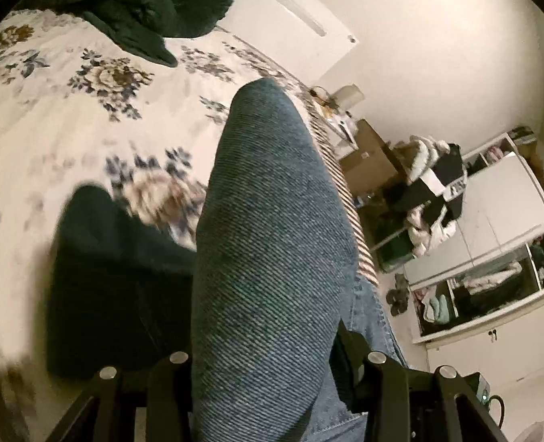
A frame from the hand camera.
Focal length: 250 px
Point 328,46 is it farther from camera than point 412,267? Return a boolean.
false
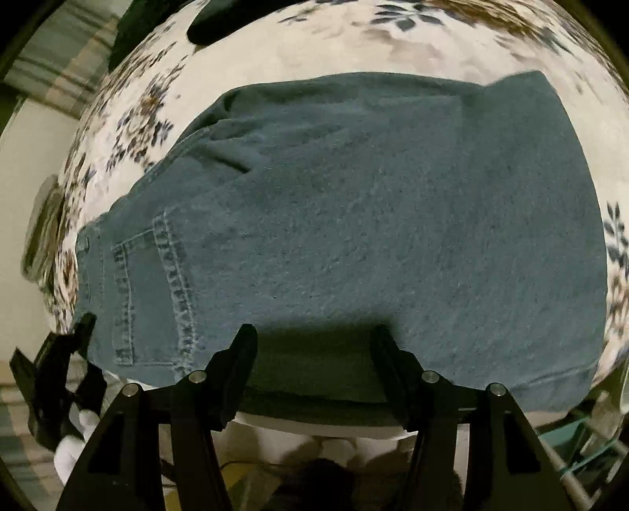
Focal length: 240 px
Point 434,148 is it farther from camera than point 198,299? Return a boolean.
false
